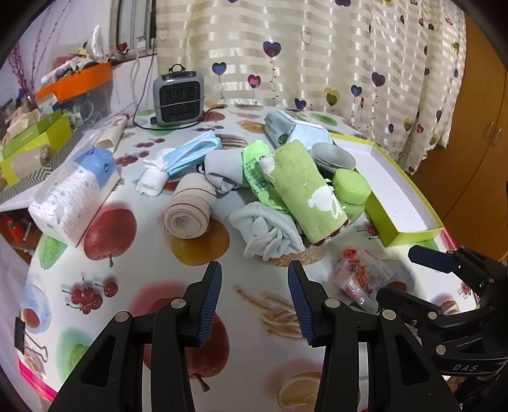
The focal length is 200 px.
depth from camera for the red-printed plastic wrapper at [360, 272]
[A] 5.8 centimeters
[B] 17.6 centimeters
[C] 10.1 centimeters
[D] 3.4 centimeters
B
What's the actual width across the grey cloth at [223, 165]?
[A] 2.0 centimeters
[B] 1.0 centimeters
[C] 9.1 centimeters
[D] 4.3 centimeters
D
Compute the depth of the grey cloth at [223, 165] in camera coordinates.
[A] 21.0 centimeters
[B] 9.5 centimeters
A
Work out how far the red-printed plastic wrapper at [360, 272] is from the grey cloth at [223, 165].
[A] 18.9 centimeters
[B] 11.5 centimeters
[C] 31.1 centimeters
A
